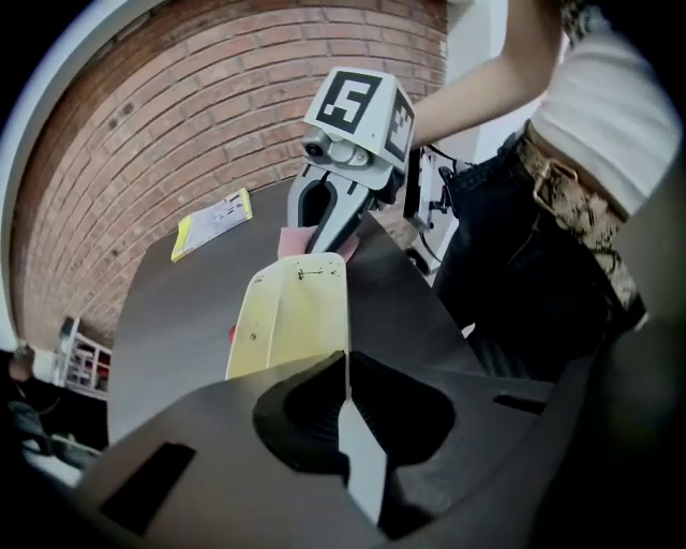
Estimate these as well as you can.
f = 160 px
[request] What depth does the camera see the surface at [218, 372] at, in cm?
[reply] 17.6 centimeters
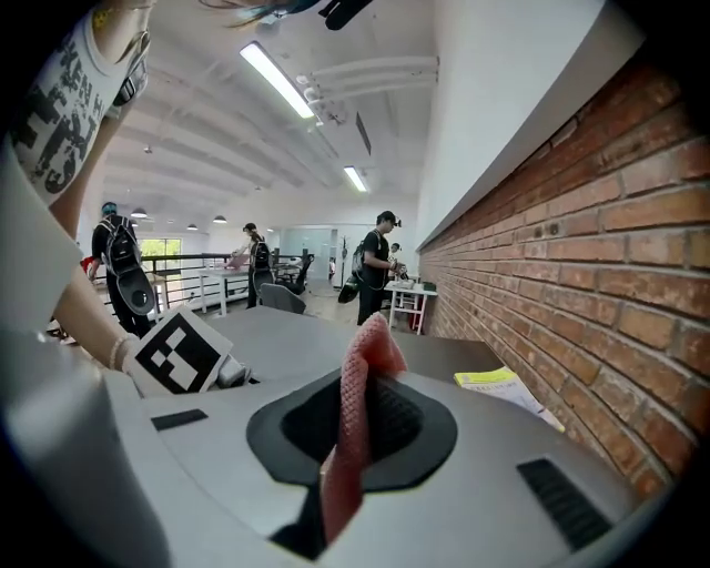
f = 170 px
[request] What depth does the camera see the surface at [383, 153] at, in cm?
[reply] 283.2 centimeters
